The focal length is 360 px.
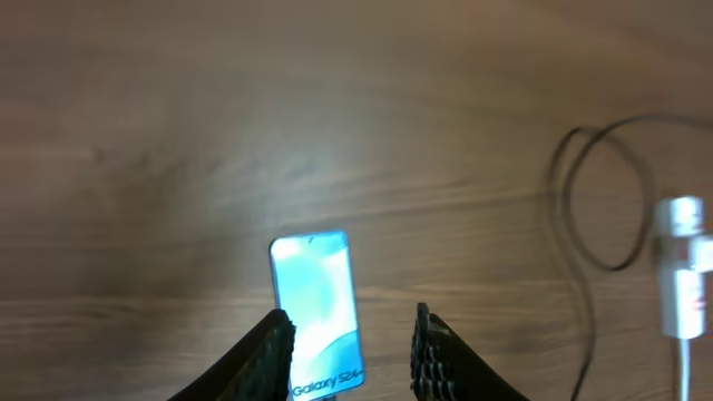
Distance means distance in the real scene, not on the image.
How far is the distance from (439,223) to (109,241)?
319 mm

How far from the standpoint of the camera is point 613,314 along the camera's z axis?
50.9 centimetres

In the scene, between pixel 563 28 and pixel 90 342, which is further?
pixel 563 28

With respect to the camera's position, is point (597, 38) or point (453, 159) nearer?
point (453, 159)

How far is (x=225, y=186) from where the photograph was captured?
0.331 meters

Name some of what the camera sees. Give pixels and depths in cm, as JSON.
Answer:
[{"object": "phone", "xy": [318, 312], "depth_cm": 35.0}, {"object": "strip", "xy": [681, 267], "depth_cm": 51.6}]

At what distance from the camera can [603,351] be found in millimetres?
500

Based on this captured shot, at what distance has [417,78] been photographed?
407 millimetres

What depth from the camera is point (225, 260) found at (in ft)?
1.077

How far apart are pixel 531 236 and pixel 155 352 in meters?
0.431

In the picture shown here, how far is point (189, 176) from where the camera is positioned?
320mm

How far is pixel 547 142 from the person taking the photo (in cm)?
47.5

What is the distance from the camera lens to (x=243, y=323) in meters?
0.332

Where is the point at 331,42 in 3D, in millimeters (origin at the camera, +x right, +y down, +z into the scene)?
(-27, -164, 372)

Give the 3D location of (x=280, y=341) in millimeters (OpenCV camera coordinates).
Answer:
(-18, 33, 85)

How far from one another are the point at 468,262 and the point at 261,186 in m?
0.250

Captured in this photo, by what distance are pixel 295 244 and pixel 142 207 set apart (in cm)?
13.5

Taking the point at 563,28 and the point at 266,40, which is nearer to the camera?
the point at 266,40
